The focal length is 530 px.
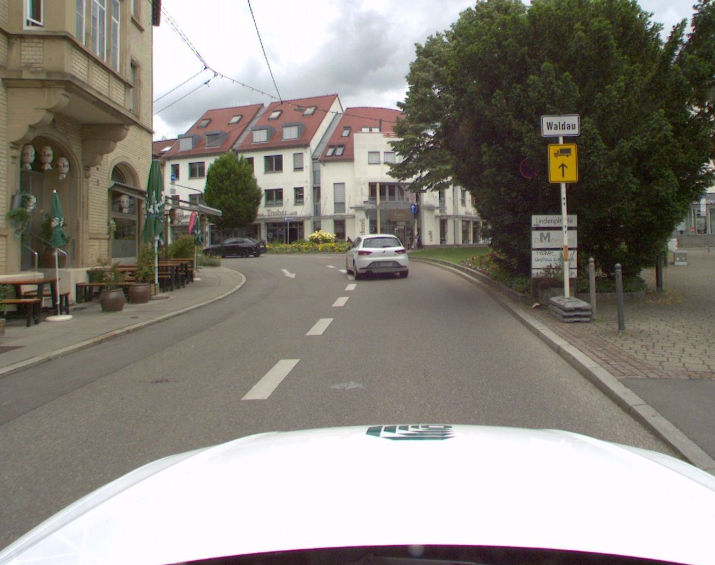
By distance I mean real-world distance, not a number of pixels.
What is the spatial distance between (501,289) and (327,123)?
144 feet

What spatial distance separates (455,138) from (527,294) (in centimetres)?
440

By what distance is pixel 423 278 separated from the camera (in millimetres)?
16328

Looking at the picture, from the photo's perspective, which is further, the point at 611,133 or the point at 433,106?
the point at 433,106

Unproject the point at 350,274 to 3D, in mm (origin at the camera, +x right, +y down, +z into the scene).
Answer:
(-179, -345, 19350)

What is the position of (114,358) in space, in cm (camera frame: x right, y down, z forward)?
(-312, 94, 732)

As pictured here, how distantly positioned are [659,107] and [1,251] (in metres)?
12.1

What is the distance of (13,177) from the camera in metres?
10.6

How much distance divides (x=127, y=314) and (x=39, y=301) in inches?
59.8

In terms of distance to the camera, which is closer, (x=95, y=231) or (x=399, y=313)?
(x=399, y=313)

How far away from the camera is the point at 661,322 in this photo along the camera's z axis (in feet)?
23.8

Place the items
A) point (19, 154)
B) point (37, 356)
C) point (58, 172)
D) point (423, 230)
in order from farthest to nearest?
1. point (423, 230)
2. point (58, 172)
3. point (19, 154)
4. point (37, 356)

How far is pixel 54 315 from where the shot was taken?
36.7 ft

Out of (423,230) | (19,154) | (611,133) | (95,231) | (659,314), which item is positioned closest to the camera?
(659,314)

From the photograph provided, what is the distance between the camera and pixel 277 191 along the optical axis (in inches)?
2020

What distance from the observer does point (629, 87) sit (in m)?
8.03

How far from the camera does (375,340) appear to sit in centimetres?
766

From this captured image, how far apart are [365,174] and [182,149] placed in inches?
818

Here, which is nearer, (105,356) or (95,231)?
(105,356)

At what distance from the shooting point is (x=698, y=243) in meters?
36.9

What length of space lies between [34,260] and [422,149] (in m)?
17.8

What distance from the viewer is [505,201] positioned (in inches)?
396

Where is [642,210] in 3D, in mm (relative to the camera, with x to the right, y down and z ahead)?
(5027, -1248, 8761)
